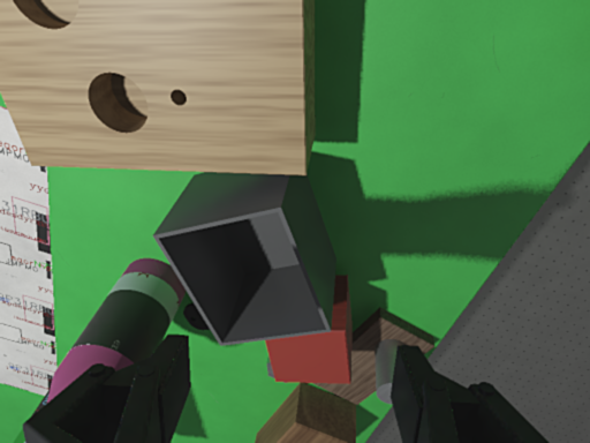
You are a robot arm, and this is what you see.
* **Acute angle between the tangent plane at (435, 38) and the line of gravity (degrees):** 90 deg
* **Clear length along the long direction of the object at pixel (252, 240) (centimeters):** 7.4 centimetres
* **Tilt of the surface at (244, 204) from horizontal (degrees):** 90 deg
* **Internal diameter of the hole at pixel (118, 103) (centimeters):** 2.6 centimetres
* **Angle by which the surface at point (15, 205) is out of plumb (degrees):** 90 deg
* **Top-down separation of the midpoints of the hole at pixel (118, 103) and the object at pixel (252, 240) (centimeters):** 9.9 centimetres
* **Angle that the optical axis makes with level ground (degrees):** 55 deg
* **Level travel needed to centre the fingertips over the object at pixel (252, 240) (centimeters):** 3.2 centimetres
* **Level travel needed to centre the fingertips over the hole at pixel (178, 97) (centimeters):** 9.3 centimetres
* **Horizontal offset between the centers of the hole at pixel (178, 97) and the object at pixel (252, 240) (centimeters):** 9.1 centimetres
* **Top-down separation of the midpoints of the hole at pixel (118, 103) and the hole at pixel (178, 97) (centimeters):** 2.7 centimetres
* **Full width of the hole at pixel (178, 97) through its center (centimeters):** 0.7 centimetres
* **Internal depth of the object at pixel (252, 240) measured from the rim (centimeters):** 5.8 centimetres
